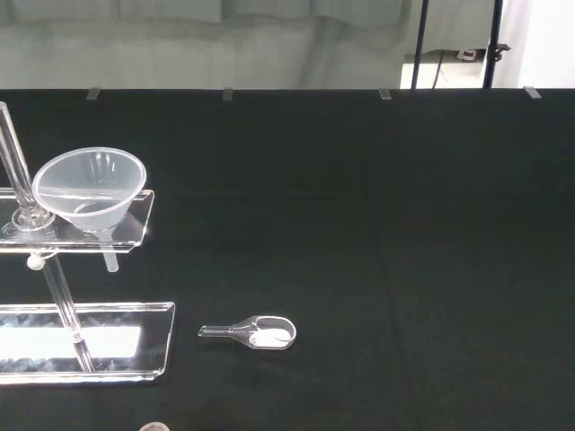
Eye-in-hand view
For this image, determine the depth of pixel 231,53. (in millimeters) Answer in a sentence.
Pixel 231,53 appears at a camera distance of 1100mm.
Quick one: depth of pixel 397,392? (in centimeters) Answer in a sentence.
The estimated depth of pixel 397,392 from the camera is 56.0cm.
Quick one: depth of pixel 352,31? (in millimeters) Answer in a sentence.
Relative to the camera, pixel 352,31 sits at a depth of 1091mm.
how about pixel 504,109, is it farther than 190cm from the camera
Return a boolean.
false
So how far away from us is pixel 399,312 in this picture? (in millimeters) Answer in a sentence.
The distance from the camera to pixel 399,312 is 638mm.
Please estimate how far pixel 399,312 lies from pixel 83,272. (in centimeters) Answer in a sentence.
Measured point to point, pixel 399,312 and pixel 83,272 are 38.3cm apart.
